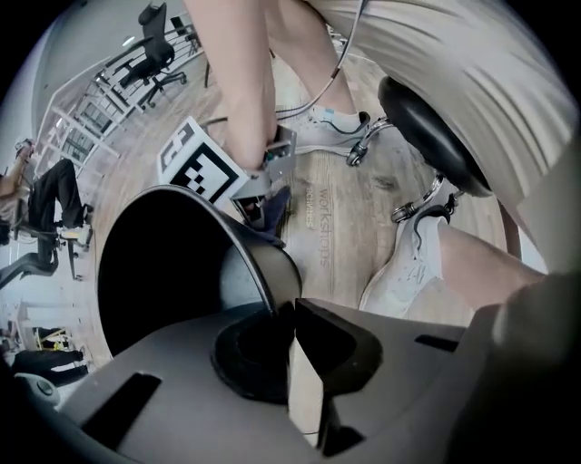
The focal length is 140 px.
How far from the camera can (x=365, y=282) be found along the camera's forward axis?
0.914 ft

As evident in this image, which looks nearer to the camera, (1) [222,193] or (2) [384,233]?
(1) [222,193]

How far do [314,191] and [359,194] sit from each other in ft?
0.389

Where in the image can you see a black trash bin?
(261,265)

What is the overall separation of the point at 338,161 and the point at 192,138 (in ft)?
1.182

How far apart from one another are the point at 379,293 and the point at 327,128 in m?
0.384

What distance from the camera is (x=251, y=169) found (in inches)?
5.89

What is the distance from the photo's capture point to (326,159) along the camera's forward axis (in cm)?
35.7

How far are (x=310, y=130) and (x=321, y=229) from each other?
25.2 centimetres

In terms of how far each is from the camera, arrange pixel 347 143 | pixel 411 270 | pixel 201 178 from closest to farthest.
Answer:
pixel 201 178, pixel 411 270, pixel 347 143

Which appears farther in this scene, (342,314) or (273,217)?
(273,217)

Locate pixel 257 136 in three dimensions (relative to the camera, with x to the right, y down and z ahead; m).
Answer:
(-0.039, -0.107, 0.133)

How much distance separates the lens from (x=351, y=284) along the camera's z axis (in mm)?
281

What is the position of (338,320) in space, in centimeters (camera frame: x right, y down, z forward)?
(2.6, 5.0, 6.6)

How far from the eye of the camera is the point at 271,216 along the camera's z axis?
0.275 meters

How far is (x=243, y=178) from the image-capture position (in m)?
0.137

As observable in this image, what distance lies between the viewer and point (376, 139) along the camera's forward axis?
1.195 feet

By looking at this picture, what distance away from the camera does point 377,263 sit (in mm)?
285
